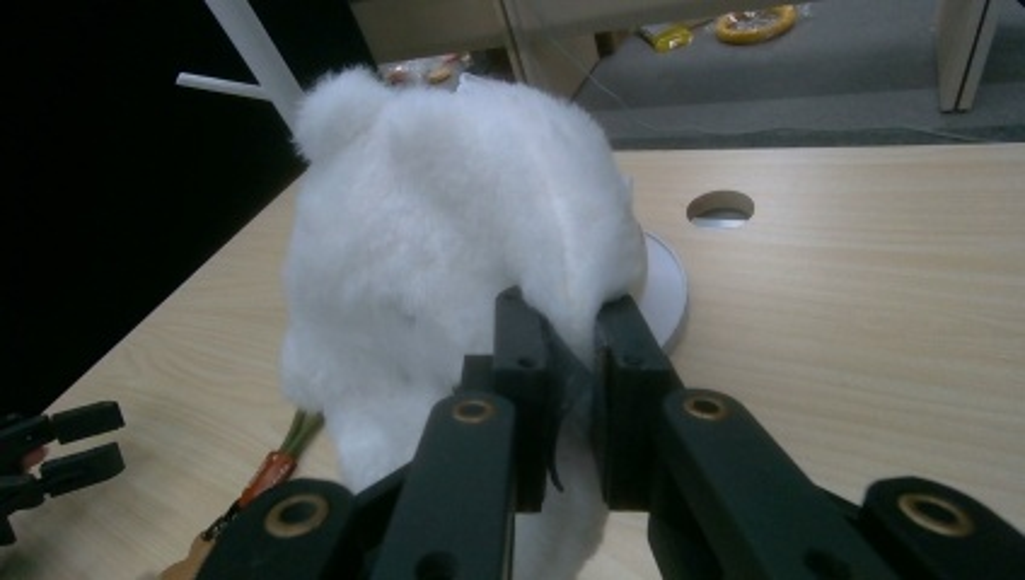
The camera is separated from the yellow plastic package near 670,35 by 2.173 m.
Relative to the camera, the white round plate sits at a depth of 0.350 m.
